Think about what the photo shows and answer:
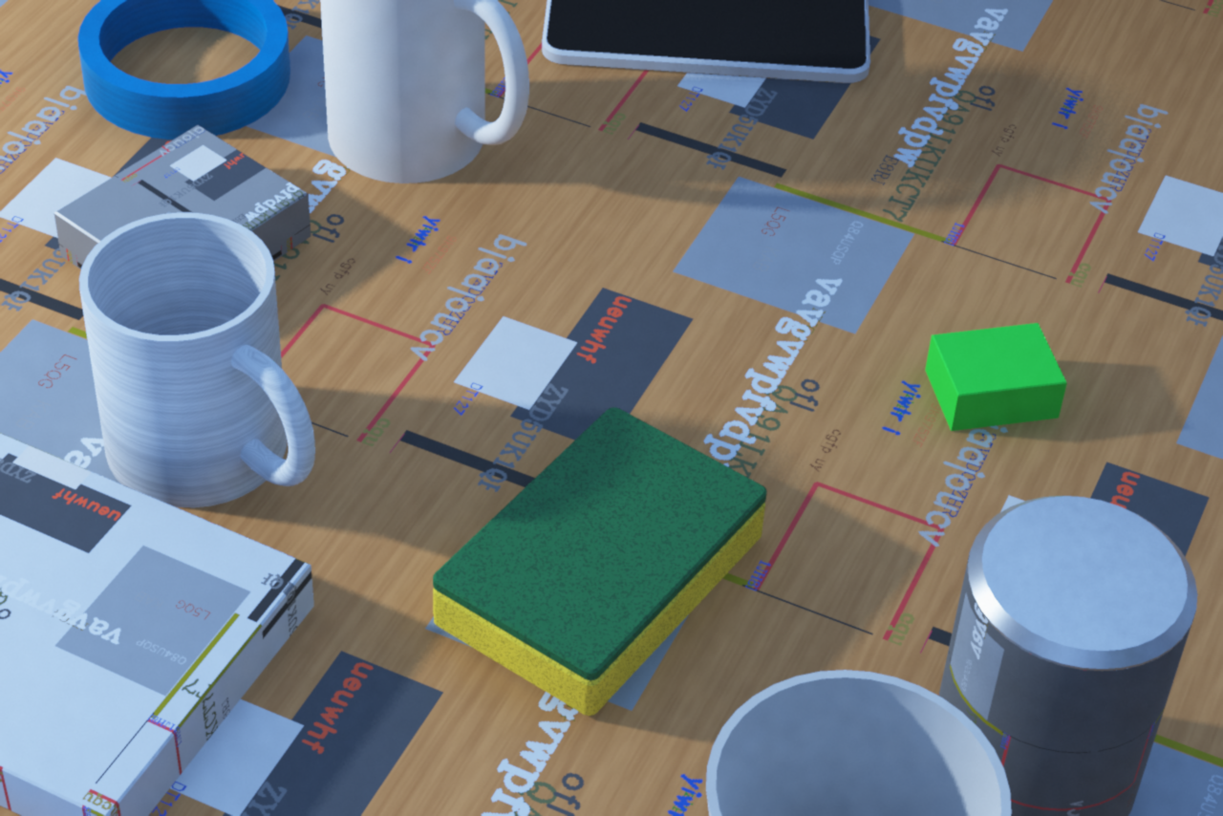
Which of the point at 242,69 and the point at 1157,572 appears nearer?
the point at 1157,572

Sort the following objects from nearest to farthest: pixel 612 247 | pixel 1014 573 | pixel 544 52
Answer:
pixel 1014 573 → pixel 612 247 → pixel 544 52

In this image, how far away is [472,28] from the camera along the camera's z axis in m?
1.037

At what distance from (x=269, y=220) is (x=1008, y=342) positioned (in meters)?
0.311

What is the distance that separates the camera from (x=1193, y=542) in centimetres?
94.1

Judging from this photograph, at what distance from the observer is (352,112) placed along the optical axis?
1.056 m

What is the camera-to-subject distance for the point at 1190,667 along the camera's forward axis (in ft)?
2.939

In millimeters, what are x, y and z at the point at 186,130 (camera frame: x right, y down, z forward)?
(-191, -125, 1087)

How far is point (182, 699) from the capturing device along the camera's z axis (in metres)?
0.836

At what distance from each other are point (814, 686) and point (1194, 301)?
363 millimetres

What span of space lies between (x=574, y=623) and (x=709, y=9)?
40.7cm

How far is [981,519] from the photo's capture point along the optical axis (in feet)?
3.099

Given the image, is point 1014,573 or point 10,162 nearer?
point 1014,573

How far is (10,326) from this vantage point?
3.281 feet

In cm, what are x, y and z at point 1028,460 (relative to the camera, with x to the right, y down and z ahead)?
(16.7, 2.1, 96.9)

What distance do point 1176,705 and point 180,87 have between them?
510 millimetres

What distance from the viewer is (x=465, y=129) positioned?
106.0 centimetres
